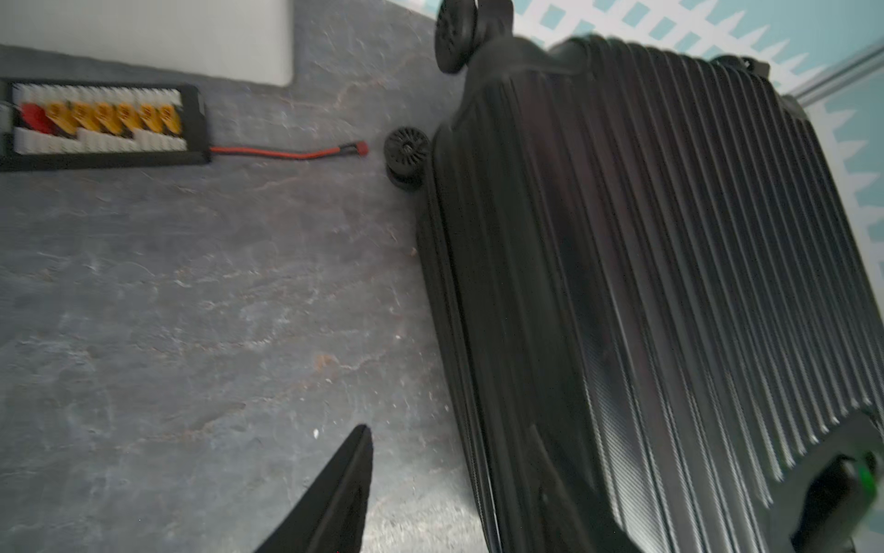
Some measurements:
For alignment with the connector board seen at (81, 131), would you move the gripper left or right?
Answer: left
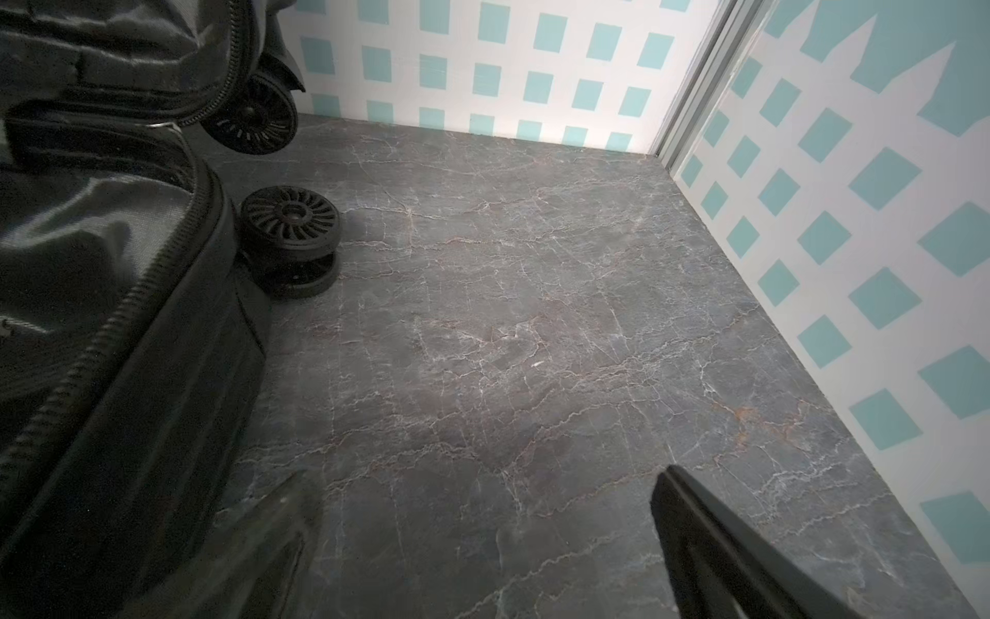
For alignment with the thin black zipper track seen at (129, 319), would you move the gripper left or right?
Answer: left
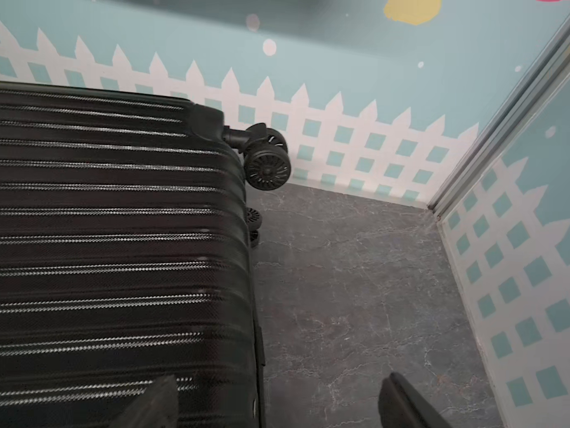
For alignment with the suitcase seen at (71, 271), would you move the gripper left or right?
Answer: left
